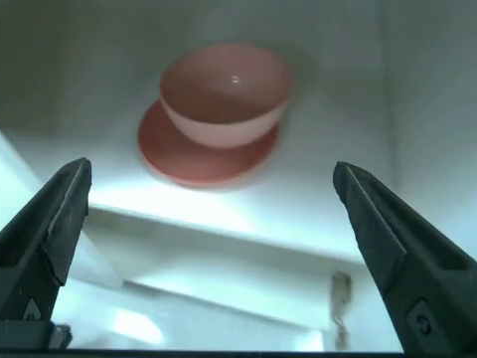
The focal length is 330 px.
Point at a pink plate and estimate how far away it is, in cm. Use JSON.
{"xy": [199, 165], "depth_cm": 39.3}
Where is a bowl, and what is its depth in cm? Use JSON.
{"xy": [206, 100], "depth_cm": 42.8}
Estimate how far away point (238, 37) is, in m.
0.565
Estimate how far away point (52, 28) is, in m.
0.649
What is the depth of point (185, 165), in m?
0.394
